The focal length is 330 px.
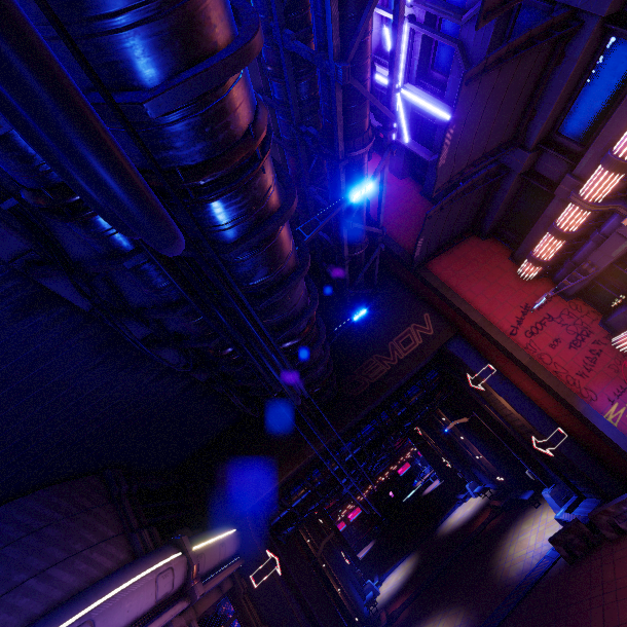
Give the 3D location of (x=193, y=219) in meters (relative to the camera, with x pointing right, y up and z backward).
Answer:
(-0.78, 0.61, -2.17)

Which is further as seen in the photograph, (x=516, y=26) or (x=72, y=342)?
(x=516, y=26)

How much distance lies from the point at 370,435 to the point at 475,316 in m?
8.86

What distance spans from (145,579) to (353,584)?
2496cm

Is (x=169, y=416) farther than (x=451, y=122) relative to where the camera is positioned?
Yes

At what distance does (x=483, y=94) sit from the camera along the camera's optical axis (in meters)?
9.49

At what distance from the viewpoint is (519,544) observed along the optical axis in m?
16.3

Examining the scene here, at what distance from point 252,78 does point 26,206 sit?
9.43m

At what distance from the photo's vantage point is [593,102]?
10.5m

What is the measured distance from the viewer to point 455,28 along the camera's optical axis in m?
12.6

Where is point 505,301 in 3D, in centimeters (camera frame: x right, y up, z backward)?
(893, 55, -1519)

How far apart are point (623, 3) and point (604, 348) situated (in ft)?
38.3

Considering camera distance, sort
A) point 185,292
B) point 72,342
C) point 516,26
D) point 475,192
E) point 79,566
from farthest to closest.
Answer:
point 475,192
point 516,26
point 79,566
point 72,342
point 185,292

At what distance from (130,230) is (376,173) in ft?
32.2

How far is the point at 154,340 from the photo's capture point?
24.6ft

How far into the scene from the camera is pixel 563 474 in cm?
1530

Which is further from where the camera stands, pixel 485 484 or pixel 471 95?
pixel 485 484

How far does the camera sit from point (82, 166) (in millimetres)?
1253

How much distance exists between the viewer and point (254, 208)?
14.2 feet

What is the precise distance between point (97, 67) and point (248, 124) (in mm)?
1379

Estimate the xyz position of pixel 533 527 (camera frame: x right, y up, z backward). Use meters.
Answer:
(11.32, -10.99, -16.57)

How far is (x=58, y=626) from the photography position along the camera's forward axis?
22.8ft

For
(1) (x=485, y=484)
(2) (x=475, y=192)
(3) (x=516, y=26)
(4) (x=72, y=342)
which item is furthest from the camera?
(1) (x=485, y=484)
